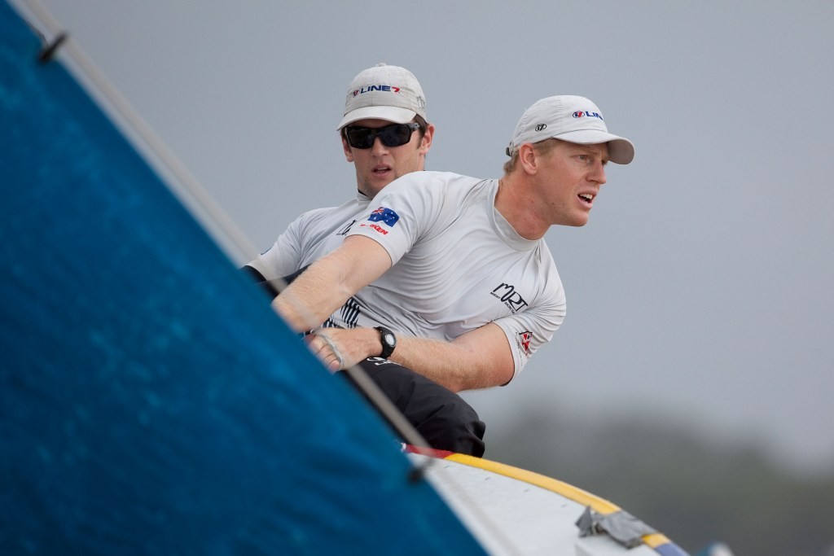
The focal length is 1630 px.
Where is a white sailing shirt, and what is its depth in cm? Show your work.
Position in the image: (455, 267)
Opposite edges: (358, 220), (564, 317)
Span in pixels = √((564 − 358)² + (317 − 220)²) = 228 px
Actual span ≈ 45.1 cm
Depth = focal length × actual span ÷ span in pixels = 1630 × 45.1 ÷ 228 = 322.4 cm
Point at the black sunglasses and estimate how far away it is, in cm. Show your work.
Position in the image: (381, 133)
Opposite edges: (346, 138), (419, 129)
Span in pixels = √((419 − 346)² + (138 − 129)²) = 74 px
Actual span ≈ 16.2 cm
Depth = focal length × actual span ÷ span in pixels = 1630 × 16.2 ÷ 74 = 356.8 cm
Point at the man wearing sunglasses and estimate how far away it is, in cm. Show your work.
Position in the image: (320, 231)
Opposite edges: (353, 80), (430, 444)
Span in pixels = √((430 − 353)² + (444 − 80)²) = 372 px
Actual span ≈ 81.6 cm
Depth = focal length × actual span ÷ span in pixels = 1630 × 81.6 ÷ 372 = 357.5 cm
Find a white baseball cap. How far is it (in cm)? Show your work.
Position in the image: (568, 127)
Opposite edges: (522, 116), (632, 143)
Span in pixels = √((632 − 522)² + (143 − 116)²) = 113 px
Actual span ≈ 23.0 cm
Depth = focal length × actual span ÷ span in pixels = 1630 × 23.0 ÷ 113 = 331.8 cm
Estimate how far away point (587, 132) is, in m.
3.285
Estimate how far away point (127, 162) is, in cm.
209.8
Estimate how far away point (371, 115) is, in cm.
357.3
